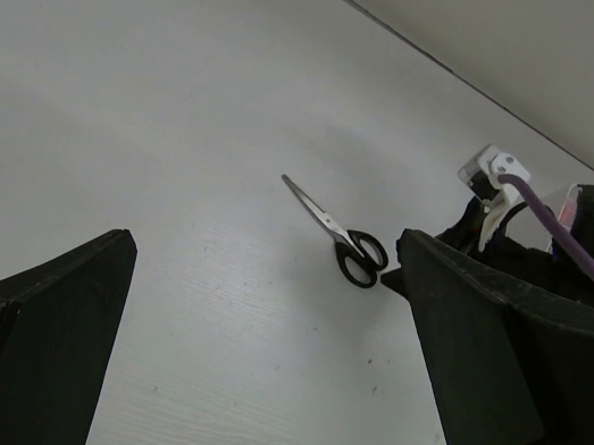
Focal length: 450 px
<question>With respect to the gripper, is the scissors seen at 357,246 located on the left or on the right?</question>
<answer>Confirmed: right.</answer>
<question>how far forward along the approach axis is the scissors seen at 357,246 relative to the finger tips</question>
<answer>It's 184 millimetres.</answer>
